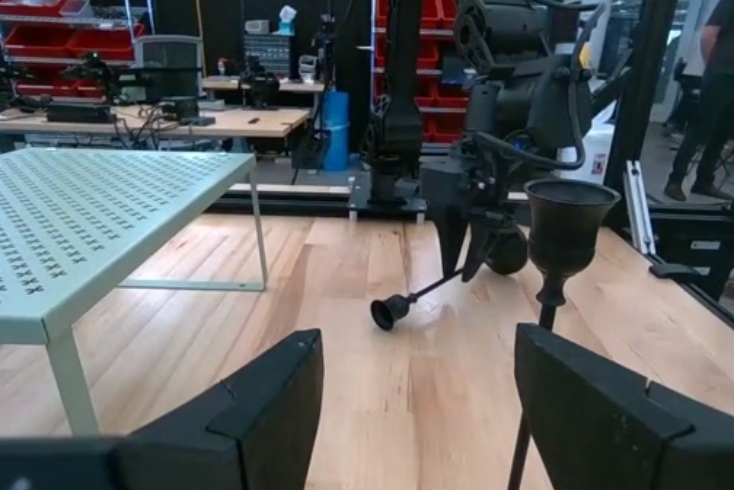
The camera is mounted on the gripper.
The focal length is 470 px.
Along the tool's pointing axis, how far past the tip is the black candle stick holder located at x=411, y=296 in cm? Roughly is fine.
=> 33 cm
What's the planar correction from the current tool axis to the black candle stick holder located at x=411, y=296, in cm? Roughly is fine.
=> right: 2 cm, down: 13 cm
